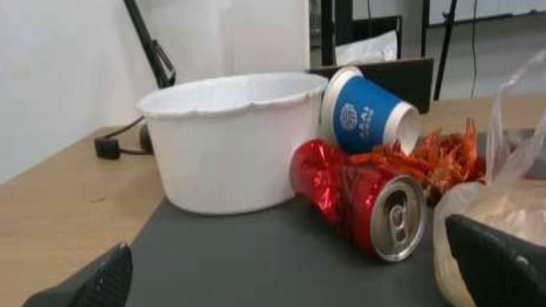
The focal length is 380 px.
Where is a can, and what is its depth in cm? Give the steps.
Position in the image: (385, 202)
Opposite edges: (344, 213), (426, 215)
Span in the image = sqrt((426 - 344)**2 + (215 - 213)**2) = 82 px
Actual span ~ 6.4 cm
Distance = focal length * actual span / span in the image = 380 * 6.4 / 82 = 29.7 cm
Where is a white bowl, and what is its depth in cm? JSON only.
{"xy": [227, 133], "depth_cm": 36.5}
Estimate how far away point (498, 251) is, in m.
0.093
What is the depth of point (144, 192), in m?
0.509
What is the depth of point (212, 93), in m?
0.558
